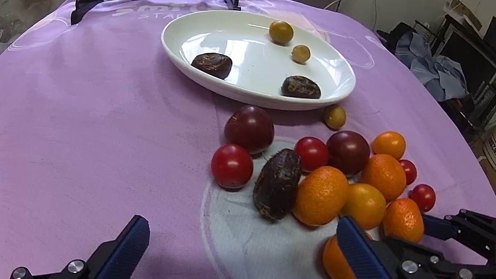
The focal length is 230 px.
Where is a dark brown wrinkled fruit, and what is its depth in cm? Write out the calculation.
Location: (276, 187)
Opposite edges: (269, 218), (284, 148)
Size in the image = √((284 - 269)² + (218 - 148)²) = 72 px
Real size ≈ 4.6 cm
Depth = focal length × real size / size in the image = 230 × 4.6 / 72 = 14.7 cm
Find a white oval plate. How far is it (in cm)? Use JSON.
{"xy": [238, 35], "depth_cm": 32.8}
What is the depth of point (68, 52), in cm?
24.1
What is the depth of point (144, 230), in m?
0.11
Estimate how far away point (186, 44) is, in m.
0.28
